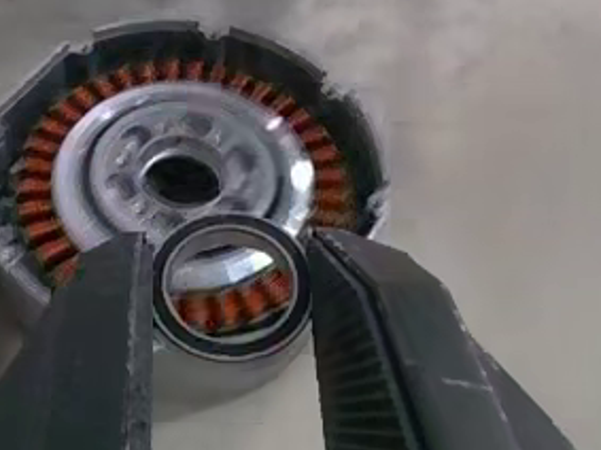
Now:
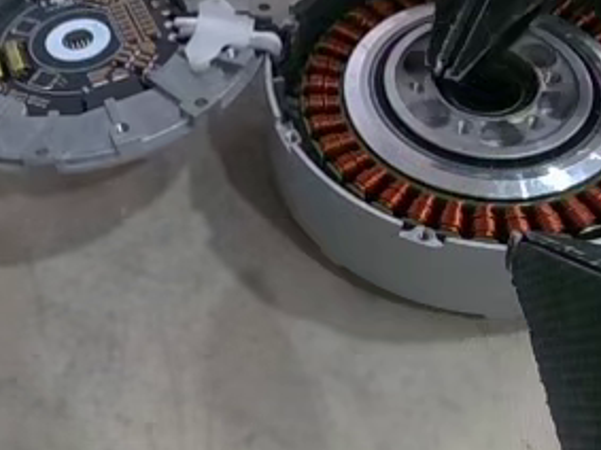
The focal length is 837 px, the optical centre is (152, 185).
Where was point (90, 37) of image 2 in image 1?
out of view
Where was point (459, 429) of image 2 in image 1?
out of view
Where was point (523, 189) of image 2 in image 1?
[228, 275]
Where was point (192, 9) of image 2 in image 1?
out of view
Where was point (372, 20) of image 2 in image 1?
[75, 113]
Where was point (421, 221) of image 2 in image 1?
hidden
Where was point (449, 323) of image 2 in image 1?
[180, 402]
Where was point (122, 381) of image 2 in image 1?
out of view
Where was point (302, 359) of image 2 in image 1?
out of view
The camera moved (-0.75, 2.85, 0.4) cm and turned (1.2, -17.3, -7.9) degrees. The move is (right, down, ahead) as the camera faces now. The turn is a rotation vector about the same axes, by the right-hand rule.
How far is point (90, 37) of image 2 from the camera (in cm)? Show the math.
Same point in image 1: out of view, so can't triangulate
Estimated depth ≈ 20.7 cm
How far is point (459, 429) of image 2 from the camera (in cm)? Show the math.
Same point in image 1: out of view, so can't triangulate
Estimated depth ≈ 16.2 cm
